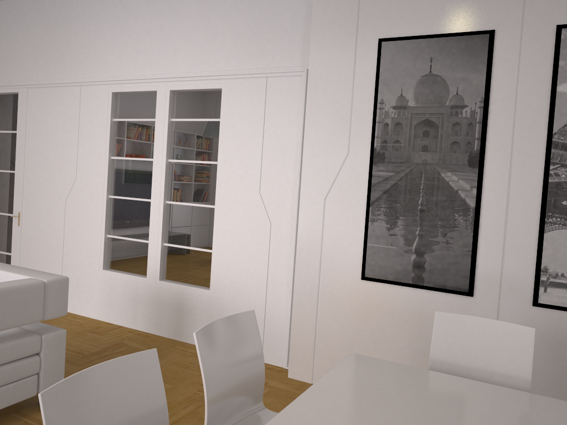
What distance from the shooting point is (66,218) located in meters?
5.35

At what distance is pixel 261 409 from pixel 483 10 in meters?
2.84

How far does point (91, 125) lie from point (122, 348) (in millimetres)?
2340

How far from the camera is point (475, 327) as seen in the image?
252cm

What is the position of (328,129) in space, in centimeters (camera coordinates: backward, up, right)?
(-378, 56, 34)

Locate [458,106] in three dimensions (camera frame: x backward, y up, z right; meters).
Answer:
(-3.33, 0.65, 1.19)

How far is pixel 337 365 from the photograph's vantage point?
2.30m

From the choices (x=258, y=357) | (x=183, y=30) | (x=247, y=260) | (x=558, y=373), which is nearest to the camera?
(x=258, y=357)

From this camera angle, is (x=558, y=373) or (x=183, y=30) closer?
(x=558, y=373)

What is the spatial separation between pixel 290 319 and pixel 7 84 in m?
4.37

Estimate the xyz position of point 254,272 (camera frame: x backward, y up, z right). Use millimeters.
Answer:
(-4277, -613, -253)

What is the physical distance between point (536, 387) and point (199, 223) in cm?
299

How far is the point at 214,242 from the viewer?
446 cm

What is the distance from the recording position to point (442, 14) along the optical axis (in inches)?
133

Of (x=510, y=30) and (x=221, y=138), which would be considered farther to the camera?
(x=221, y=138)

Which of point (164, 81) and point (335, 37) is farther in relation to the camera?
point (164, 81)

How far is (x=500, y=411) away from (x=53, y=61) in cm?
543

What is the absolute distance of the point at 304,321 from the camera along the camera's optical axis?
3880 mm

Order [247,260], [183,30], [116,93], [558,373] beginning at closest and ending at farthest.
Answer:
[558,373] < [247,260] < [183,30] < [116,93]

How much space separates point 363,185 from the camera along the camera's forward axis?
365cm

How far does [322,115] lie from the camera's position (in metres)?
3.80

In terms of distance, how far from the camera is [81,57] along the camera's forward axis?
17.2ft

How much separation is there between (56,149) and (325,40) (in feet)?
10.9
